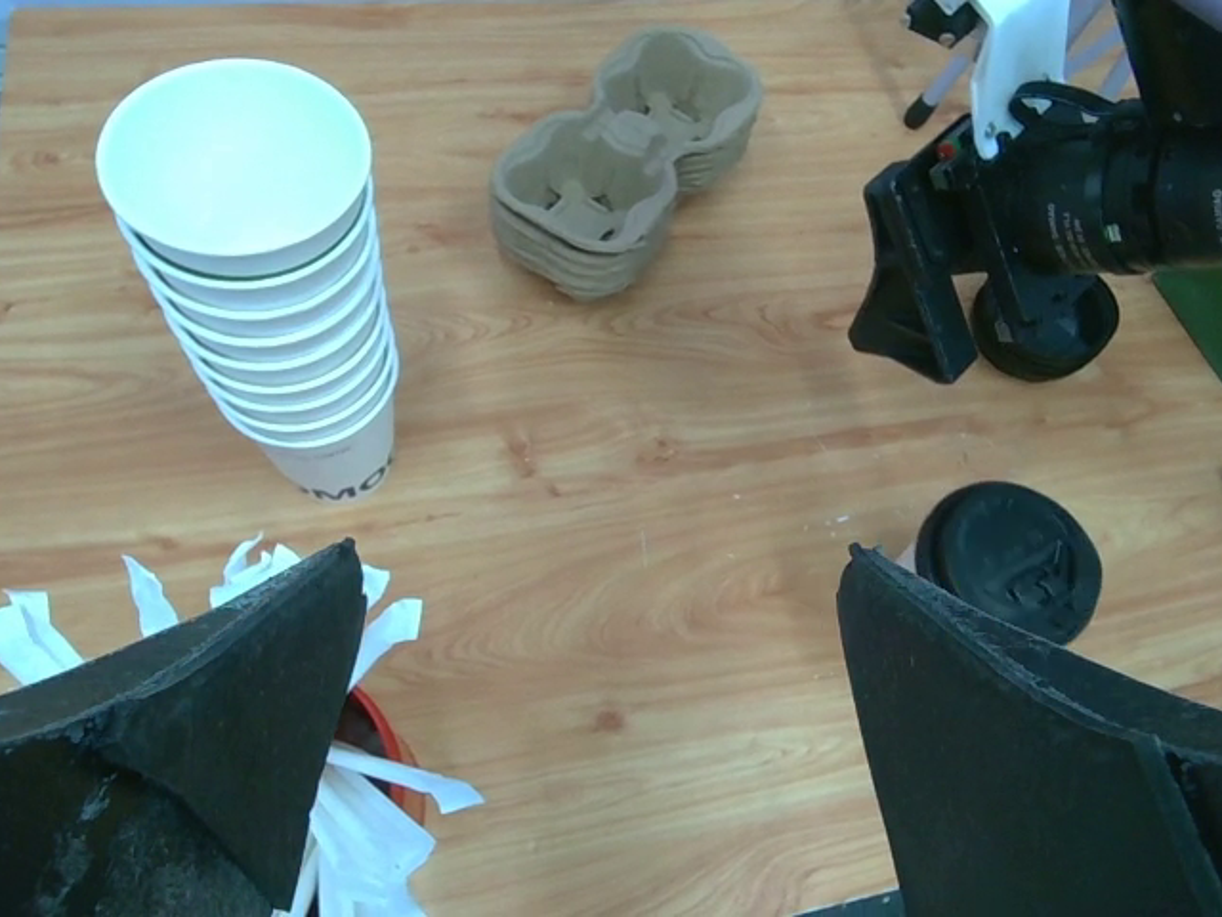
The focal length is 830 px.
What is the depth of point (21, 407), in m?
0.489
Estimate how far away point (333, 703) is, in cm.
13.2
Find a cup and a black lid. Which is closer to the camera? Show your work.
Cup: pixel (231, 157), depth: about 31.6 cm
Black lid: pixel (1007, 553), depth: about 38.9 cm
Compare the depths: 31.6 < 38.9
Answer: cup
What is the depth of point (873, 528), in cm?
53.1
